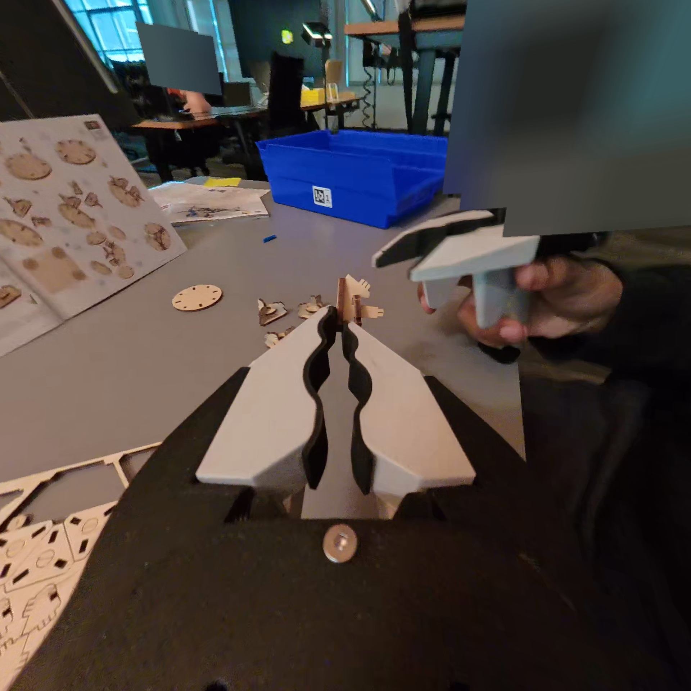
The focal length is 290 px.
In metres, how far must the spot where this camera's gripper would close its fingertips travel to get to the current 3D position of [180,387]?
0.168

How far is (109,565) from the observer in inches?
1.98

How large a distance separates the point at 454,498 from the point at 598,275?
22.4cm

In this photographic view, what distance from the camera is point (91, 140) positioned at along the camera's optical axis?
334 millimetres

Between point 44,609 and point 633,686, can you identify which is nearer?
point 633,686

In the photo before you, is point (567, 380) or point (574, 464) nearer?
point (574, 464)

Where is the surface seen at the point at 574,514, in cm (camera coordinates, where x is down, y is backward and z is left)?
(14.1, -24.3, -19.2)

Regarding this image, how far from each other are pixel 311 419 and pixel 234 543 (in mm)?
33

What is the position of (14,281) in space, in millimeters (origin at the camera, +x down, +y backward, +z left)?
(-61, -275, 314)

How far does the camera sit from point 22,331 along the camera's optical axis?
0.913 ft

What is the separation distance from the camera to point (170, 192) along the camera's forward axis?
2.121ft

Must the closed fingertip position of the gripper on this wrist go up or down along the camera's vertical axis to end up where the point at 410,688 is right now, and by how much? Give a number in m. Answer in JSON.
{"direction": "down", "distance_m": 0.058}

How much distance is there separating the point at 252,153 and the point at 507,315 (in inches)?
99.63

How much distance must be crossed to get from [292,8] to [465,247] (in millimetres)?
6761

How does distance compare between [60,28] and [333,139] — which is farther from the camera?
[333,139]

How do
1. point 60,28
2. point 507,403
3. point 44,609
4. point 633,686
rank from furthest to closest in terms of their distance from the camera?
point 60,28 > point 507,403 > point 44,609 > point 633,686

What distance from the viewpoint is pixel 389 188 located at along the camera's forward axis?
42.4cm

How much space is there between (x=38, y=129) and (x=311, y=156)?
0.321m

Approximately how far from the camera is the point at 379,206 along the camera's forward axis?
45.3 centimetres

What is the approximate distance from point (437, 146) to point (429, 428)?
0.616 metres

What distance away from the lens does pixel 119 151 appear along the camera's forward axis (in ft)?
1.173

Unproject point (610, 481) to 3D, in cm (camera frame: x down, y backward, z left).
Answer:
(11.1, -23.8, -21.8)

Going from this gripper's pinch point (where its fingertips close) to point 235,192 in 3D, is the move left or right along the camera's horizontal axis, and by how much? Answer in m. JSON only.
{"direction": "left", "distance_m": 0.245}

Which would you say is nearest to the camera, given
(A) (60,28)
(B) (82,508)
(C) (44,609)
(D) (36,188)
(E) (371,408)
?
(E) (371,408)

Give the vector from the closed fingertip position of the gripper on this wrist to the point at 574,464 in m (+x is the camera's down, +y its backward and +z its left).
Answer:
(0.123, -0.112, -0.210)

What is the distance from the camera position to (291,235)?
0.467 meters

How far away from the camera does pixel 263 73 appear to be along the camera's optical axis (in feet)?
9.518
